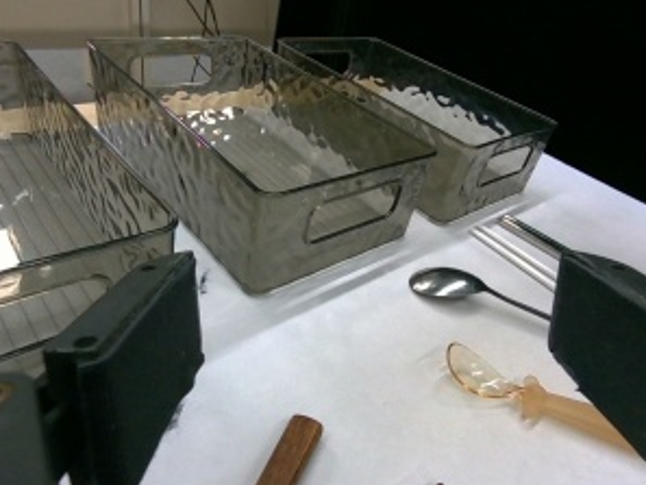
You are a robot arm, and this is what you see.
(1) How far from the camera would you say the surface at (301,436) is? Tell me briefly.
Solution: Depth: 216 mm.
(2) Is the surface at (538,262) nearer the camera than the surface at (255,333), or is it the reverse? Tell me briefly.
Solution: Going with the surface at (255,333).
(3) Could you estimate how far the surface at (410,372) is from the camera? Tell me briefly.
Solution: Approximately 269 mm.
(4) For this image, determine the depth of the surface at (614,244). Tell me briefly.
Solution: 434 mm.
